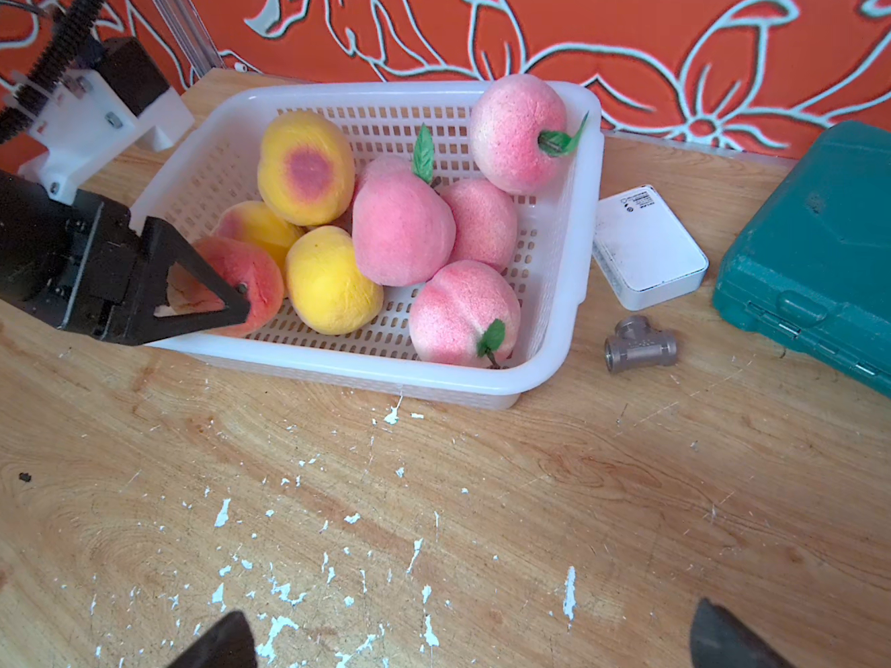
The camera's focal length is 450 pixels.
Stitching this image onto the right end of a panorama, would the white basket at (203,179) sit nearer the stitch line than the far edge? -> yes
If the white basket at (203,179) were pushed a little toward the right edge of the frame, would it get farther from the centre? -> no
